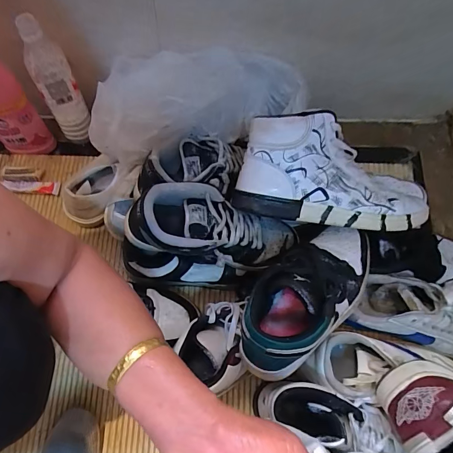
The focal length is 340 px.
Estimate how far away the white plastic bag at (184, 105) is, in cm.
56.3
